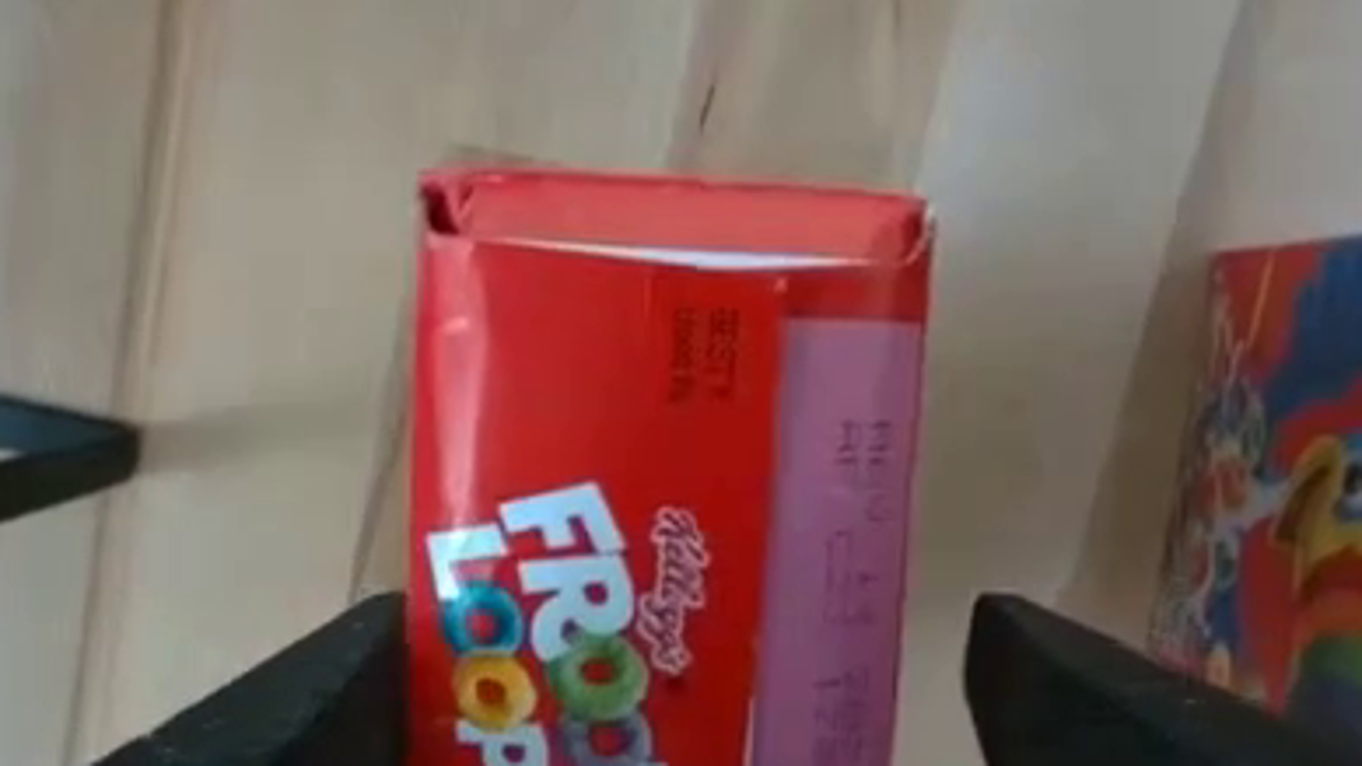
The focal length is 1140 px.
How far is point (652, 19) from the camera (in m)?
0.200
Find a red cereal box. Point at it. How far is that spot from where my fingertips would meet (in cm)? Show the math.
Where the fingertips would meet: pixel (700, 642), depth ~ 11.0 cm
Red cereal box: pixel (666, 334), depth ~ 8.4 cm
Forward = object depth - fingertip depth = 8.4 - 11.0 = -2.6 cm
Right of the fingertips ~ -0.5 cm
Down from the fingertips ~ -2.7 cm
Total distance = sqrt(forward**2 + right**2 + down**2) = sqrt((-2.6)**2 + (-0.5)**2 + (-2.7)**2) = 3.8 cm
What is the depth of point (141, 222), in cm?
22.1
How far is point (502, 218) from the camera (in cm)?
8.6
